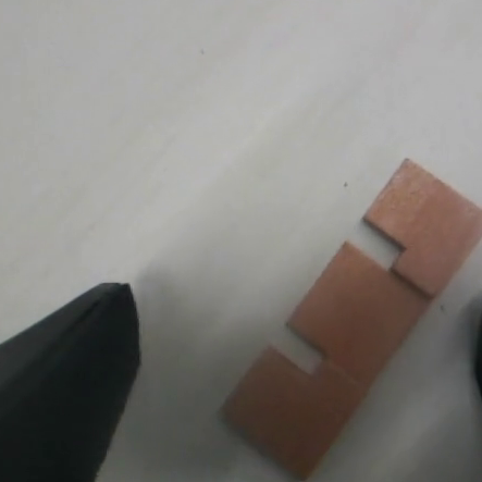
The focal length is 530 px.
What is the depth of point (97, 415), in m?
0.101
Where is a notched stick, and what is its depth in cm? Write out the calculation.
Location: (360, 331)
Edge pixels: (260, 449), (449, 187)
Size in pixels = √((449 − 260)² + (449 − 187)²) = 323 px
Real size ≈ 7.8 cm
Distance from the camera = focal length × real size / size in pixels = 530 × 7.8 / 323 = 12.8 cm
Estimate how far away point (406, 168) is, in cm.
13.5
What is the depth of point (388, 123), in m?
0.137
